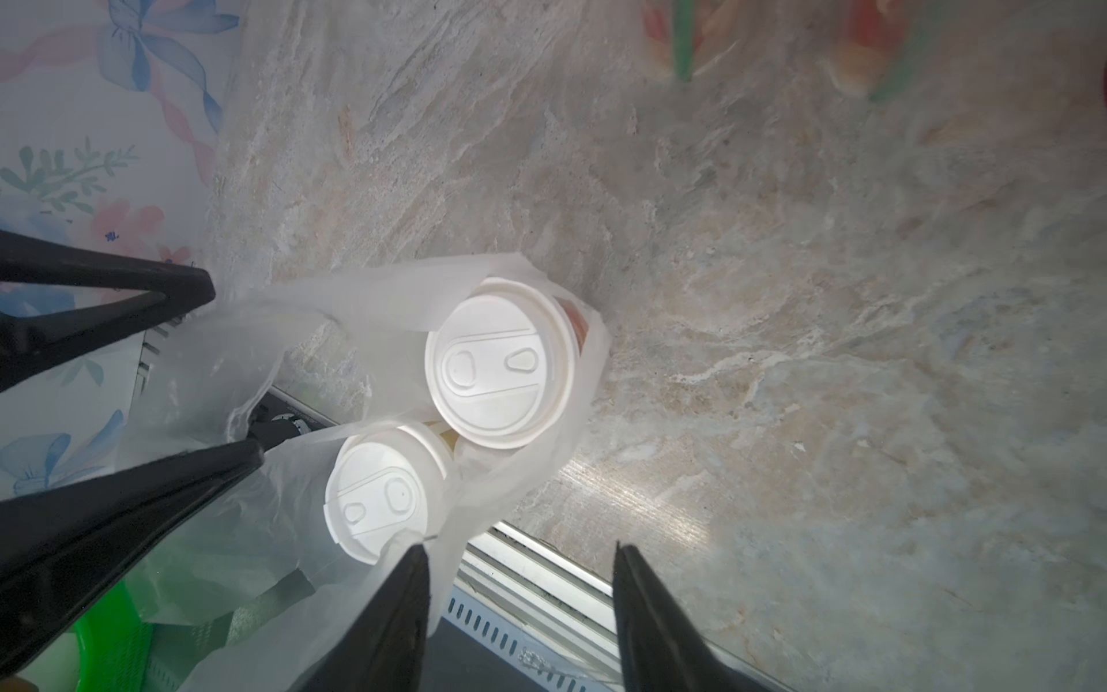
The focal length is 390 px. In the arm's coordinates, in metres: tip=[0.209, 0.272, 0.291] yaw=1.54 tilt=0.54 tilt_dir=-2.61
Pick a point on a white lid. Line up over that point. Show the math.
White lid: at (501, 352)
Spot straight below the gripper: (622, 401)
Gap right in the image ≈ -0.047 m
Gap up in the image ≈ 0.047 m
Image right, in the arm's axes = (cos(yaw), sin(yaw)) = (cos(1.54), sin(1.54)) = (0.031, 1.000)
Image up, in the arm's axes = (-sin(yaw), cos(yaw)) = (-1.000, 0.031)
Move = gap right × image right + gap up × image up = -0.047 × (0.031, 1.000) + 0.047 × (-1.000, 0.031) = (-0.048, -0.046) m
Goal = tip + move = (0.209, 0.272) + (-0.048, -0.046) = (0.161, 0.226) m
Length of the move = √((-0.048)² + (-0.046)²) = 0.066 m
Lined up before the move (within 0.02 m)? 0.066 ≥ 0.02, so no
